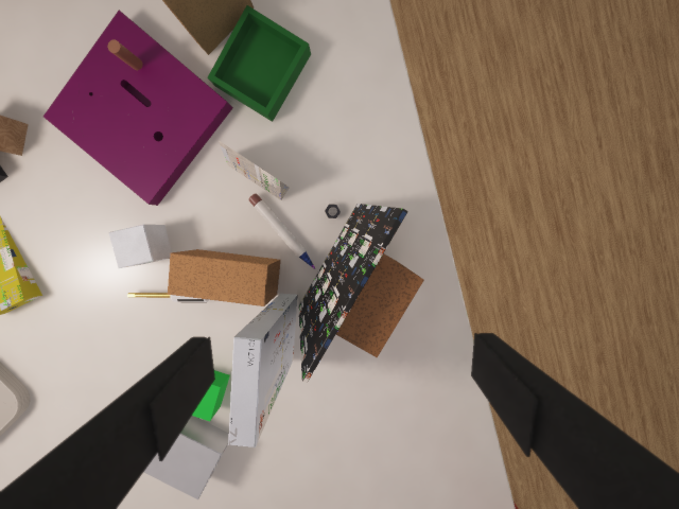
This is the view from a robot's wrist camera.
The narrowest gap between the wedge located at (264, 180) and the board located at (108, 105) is 0.034 meters.
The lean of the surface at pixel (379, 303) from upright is 90 degrees.
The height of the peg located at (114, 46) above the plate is 0.035 meters.
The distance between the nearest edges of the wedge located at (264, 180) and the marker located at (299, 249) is 0.010 meters.
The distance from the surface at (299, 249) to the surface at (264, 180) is 0.086 meters.
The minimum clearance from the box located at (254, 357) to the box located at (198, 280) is 0.004 meters.
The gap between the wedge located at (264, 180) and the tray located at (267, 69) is 0.052 meters.
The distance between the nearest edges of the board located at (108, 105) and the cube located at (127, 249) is 0.024 meters.
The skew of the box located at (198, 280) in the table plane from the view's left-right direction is 7 degrees.
